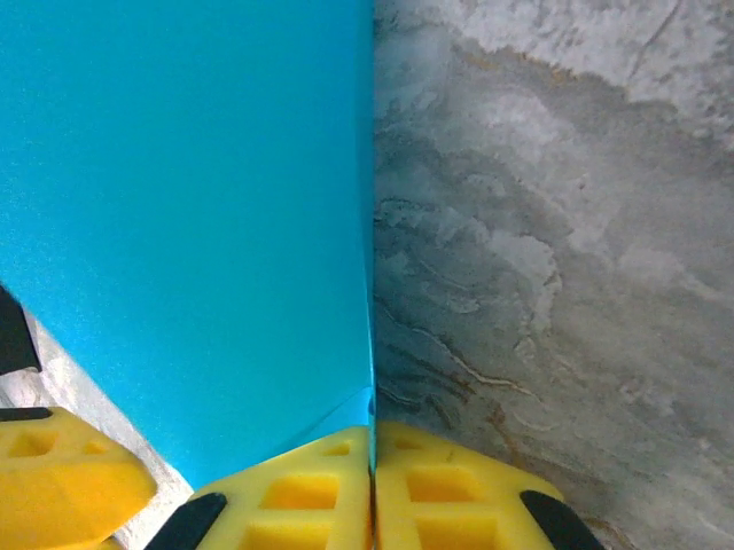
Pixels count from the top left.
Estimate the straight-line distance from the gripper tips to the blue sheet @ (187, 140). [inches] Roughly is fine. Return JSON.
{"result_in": 3}

